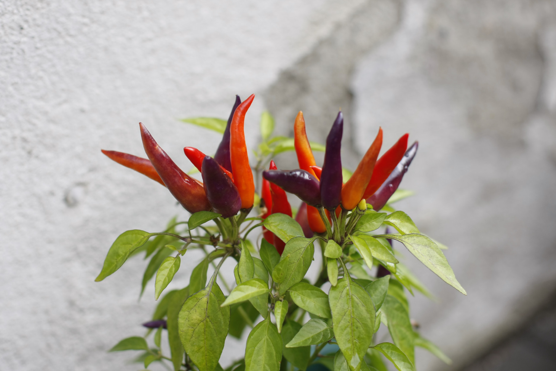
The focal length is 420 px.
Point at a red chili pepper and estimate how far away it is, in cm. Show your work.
Position in the image: (242, 155)
Endpoints: (238, 106), (245, 207)
Size in pixels = sqrt((245 - 238)^2 + (207 - 106)^2) = 101 px
Physical size ≈ 4.7 cm
Distance from the camera = focal length * physical size / size in pixels = 420 * 4.7 / 101 = 19.5 cm
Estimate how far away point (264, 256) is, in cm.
20.3
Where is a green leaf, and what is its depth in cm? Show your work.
Position in the image: (430, 256)
Endpoints: (382, 235), (466, 293)
Size in pixels = sqrt((466 - 382)^2 + (293 - 235)^2) = 102 px
Physical size ≈ 4.4 cm
Distance from the camera = focal length * physical size / size in pixels = 420 * 4.4 / 102 = 18.1 cm
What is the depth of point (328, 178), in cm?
17.9
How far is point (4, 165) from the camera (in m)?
0.266
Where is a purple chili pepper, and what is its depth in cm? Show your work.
Position in the image: (332, 166)
Endpoints: (329, 209), (340, 111)
Size in pixels = sqrt((340 - 329)^2 + (209 - 111)^2) = 99 px
Physical size ≈ 4.3 cm
Distance from the camera = focal length * physical size / size in pixels = 420 * 4.3 / 99 = 18.2 cm
